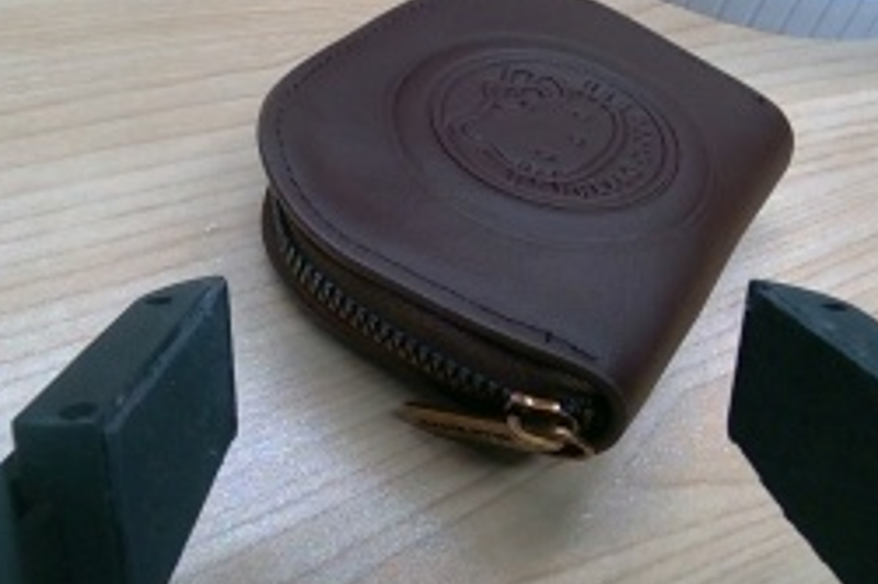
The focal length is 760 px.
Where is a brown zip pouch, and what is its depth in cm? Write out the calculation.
Pixel: (522, 166)
Edge pixels: (284, 77), (692, 320)
Span in the image = √((692 − 284)² + (320 − 77)²) = 475 px
True span ≈ 8.5 cm
Depth = focal length × true span / span in the image = 760 × 8.5 / 475 = 13.6 cm
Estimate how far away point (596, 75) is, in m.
0.161
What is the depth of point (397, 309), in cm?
12.0
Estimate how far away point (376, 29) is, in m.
0.158
